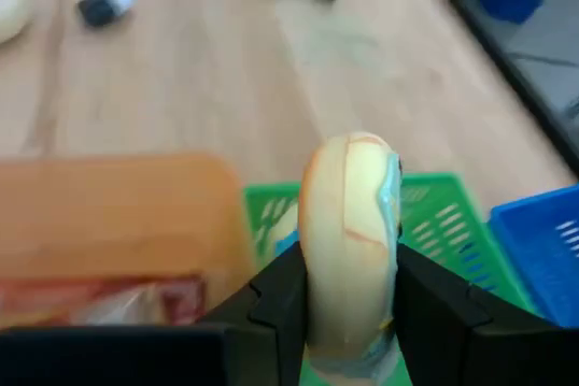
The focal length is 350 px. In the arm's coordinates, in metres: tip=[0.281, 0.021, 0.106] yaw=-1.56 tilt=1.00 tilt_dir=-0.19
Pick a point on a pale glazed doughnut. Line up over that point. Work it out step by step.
Pale glazed doughnut: pixel (350, 231)
Where the gripper would land: (345, 253)
Gap right in the image ≈ -0.010 m
Gap up in the image ≈ -0.009 m, after correcting for the viewing angle (in raw pixels, the point is above the landing spot)
Image right, in the arm's axes = (cos(yaw), sin(yaw)) = (cos(-1.56), sin(-1.56)) = (0.011, -1.000)
Image up, in the arm's axes = (-sin(yaw), cos(yaw)) = (1.000, 0.011)
Move = gap right × image right + gap up × image up = -0.010 × (0.011, -1.000) + (-0.009) × (1.000, 0.011) = (-0.009, 0.010) m
Goal = tip + move = (0.281, 0.021) + (-0.009, 0.010) = (0.272, 0.031) m
Distance to move = √((-0.009)² + 0.010²) = 0.013 m
Already lined up (within 0.02 m)? 0.013 < 0.02, so yes
